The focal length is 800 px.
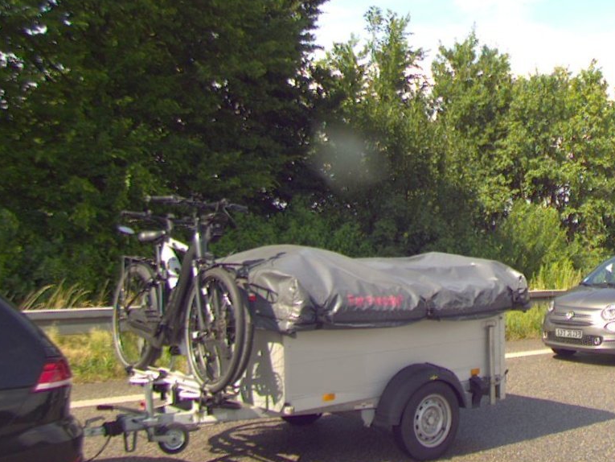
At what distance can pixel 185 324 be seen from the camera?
222 inches

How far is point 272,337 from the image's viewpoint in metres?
5.48

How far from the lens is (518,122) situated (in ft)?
77.9

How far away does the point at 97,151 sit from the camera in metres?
13.6

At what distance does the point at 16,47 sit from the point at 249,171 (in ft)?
13.7

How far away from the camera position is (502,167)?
978 inches

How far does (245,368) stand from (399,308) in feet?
3.99

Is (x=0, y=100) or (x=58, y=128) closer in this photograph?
(x=0, y=100)

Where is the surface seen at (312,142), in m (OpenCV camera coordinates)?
(0.20, -2.37, 22.51)

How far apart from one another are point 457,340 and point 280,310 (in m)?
1.68

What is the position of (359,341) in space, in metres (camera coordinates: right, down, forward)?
(0.36, 0.73, 5.43)

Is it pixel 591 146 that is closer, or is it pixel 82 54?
pixel 82 54

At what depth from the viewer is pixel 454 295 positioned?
5634mm

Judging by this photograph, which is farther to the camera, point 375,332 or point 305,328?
point 375,332

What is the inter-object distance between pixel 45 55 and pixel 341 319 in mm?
9832

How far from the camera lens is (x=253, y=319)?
201 inches

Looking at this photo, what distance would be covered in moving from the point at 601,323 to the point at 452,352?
15.7 ft

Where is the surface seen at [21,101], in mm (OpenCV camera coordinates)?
(-4279, -1895, 13110)

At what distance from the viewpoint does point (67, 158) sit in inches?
535

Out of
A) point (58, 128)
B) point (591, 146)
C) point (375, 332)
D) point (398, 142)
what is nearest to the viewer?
point (375, 332)

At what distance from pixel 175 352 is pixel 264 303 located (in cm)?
95

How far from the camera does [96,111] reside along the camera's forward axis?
13876 mm

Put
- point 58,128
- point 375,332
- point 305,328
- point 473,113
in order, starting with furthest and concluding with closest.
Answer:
point 473,113, point 58,128, point 375,332, point 305,328
